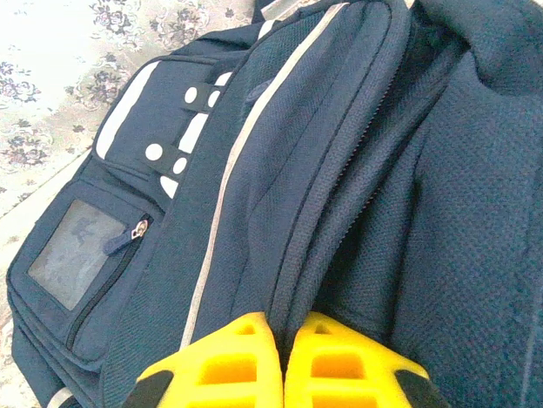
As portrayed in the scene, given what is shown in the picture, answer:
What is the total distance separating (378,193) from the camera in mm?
82

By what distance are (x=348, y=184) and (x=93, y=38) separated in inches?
14.53

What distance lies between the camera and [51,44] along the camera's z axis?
32.6cm

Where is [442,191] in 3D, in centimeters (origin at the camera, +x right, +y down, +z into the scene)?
(3.7, -0.3, 7.2)

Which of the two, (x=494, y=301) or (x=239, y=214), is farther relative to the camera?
(x=239, y=214)

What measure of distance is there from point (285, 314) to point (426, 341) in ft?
0.097

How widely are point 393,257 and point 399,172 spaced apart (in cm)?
2.0

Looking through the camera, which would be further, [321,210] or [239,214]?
[239,214]

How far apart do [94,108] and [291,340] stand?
414mm

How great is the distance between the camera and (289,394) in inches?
2.20

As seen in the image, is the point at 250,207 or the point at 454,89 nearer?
the point at 454,89

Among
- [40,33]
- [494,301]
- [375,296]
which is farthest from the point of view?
[40,33]

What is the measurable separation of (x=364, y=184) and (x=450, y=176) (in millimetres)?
18

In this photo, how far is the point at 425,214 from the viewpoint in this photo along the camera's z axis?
2.99 inches

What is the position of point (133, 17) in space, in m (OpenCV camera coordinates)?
(-0.143, -0.193, 0.354)

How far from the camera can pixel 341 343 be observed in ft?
0.235

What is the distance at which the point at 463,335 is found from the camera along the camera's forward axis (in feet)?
0.200

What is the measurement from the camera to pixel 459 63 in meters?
0.083

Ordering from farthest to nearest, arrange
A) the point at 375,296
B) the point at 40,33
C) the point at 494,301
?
the point at 40,33
the point at 375,296
the point at 494,301

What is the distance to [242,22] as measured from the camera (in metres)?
0.442

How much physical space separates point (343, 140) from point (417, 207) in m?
0.023

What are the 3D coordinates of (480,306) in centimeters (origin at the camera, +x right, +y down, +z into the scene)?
(3.8, 1.8, 6.0)

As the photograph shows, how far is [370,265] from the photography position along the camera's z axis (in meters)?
0.080
